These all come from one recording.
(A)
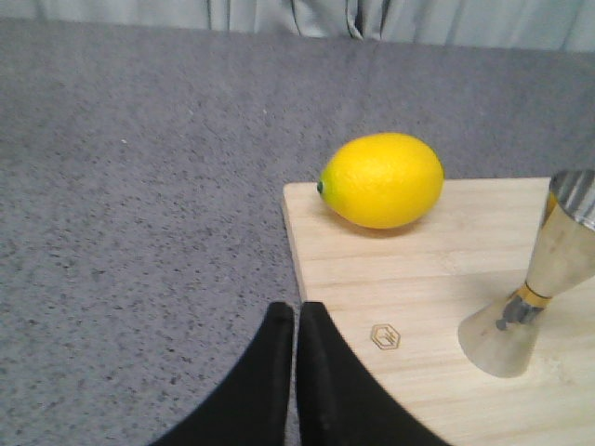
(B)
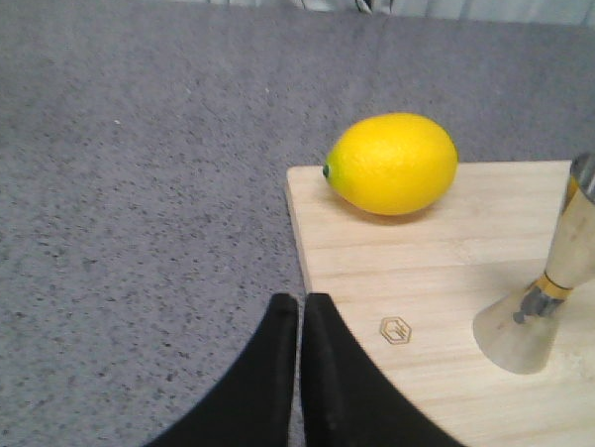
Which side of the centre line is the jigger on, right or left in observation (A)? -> right
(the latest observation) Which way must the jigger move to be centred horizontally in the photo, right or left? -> left
